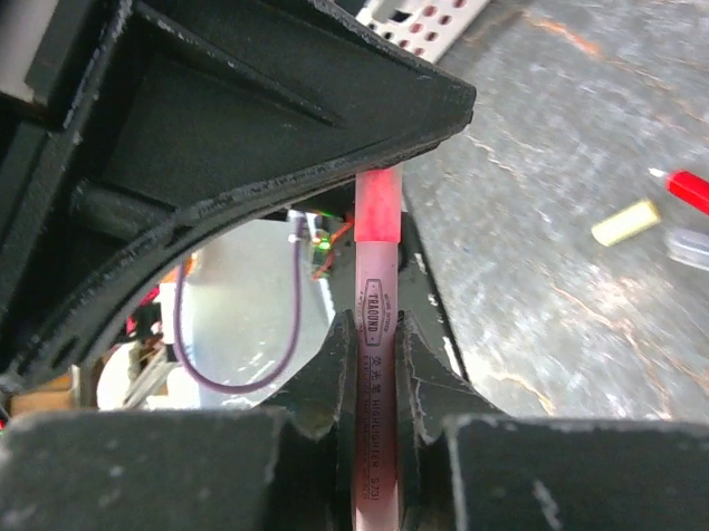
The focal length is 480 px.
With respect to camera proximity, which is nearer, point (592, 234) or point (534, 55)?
point (592, 234)

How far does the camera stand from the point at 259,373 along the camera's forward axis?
0.556 m

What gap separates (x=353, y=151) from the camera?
11.7cm

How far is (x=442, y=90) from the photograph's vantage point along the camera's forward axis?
0.408ft

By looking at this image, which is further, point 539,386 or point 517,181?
point 517,181

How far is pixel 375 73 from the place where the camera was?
120mm

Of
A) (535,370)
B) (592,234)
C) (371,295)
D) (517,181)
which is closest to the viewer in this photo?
(371,295)

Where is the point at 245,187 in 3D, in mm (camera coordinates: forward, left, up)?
(108, 24, 17)

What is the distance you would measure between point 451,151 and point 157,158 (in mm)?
276

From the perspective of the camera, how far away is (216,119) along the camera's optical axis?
0.110m

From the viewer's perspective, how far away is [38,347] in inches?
3.60

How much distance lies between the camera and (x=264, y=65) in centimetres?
11.3

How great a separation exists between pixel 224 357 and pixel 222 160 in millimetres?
558

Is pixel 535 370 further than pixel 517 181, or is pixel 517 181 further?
pixel 517 181

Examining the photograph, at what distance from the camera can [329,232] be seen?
0.450 metres

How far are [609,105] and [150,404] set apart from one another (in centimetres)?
81.0

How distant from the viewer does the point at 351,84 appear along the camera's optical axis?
4.66 inches

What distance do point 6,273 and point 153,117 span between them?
1.65 inches

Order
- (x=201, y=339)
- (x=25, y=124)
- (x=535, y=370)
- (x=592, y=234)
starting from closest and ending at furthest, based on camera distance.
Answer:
(x=25, y=124)
(x=592, y=234)
(x=535, y=370)
(x=201, y=339)

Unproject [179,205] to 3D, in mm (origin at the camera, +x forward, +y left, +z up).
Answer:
(107, 38, 13)

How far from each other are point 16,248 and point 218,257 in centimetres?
60.0

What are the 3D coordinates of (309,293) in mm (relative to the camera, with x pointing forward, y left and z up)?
(483, 43, -28)
